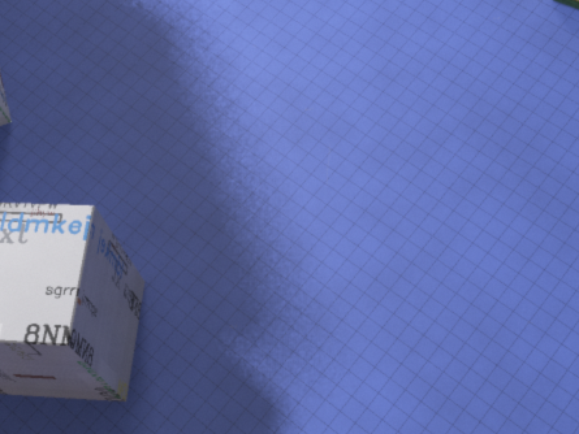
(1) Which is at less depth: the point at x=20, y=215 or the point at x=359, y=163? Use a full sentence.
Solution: From the camera's viewpoint, the closer of the point at x=20, y=215 and the point at x=359, y=163 is the point at x=20, y=215.
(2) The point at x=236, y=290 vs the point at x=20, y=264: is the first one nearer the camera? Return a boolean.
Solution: false
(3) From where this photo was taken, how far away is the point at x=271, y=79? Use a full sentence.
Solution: From the viewpoint of this photo, the point at x=271, y=79 is 55.8 cm away.
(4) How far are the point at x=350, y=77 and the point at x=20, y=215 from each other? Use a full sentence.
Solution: The vector from the point at x=350, y=77 to the point at x=20, y=215 has a length of 21.4 cm.
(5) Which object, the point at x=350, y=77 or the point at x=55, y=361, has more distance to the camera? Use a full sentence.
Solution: When the point at x=350, y=77 and the point at x=55, y=361 are compared by camera distance, the farther is the point at x=350, y=77.
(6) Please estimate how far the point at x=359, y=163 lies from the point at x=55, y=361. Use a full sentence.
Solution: The real-world distance between the point at x=359, y=163 and the point at x=55, y=361 is approximately 19.9 cm.
